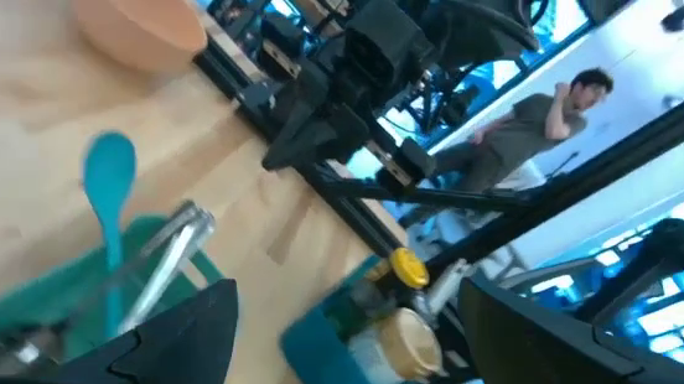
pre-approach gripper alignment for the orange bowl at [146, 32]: 18.0cm to the left; 10.1cm up.
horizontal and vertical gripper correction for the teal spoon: 15.2cm to the left; 0.5cm up.
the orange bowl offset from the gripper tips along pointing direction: 33.6cm.
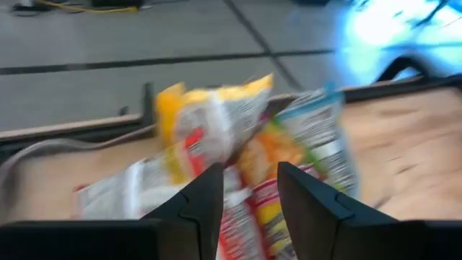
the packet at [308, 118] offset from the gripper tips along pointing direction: 11.6cm.
